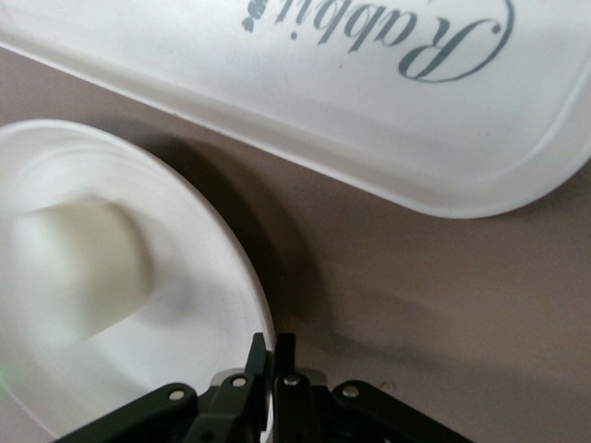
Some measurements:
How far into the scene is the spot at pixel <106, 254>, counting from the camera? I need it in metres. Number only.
0.156
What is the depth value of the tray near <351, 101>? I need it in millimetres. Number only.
121
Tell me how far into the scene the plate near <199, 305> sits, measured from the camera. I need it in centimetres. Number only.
17.8
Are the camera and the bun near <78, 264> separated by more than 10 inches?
No.
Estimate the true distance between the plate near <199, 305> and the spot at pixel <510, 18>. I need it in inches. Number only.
6.5
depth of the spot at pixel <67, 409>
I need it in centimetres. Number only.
19.7
